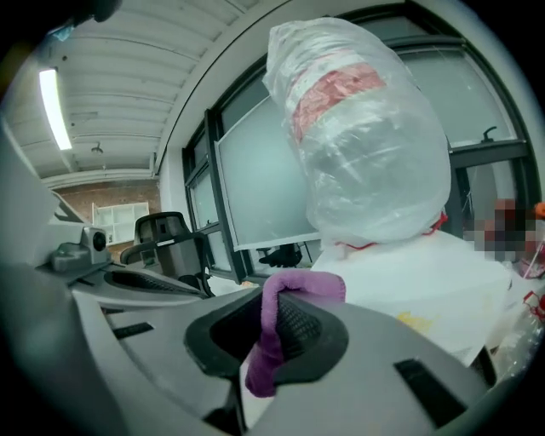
Measured from the camera, pixel [282, 136] is 844 millimetres away.
The direct distance between pixel [370, 141] and pixel [220, 132] works out to 1742 millimetres.
Looking through the camera, pixel [370, 141] is about 104 millimetres away.
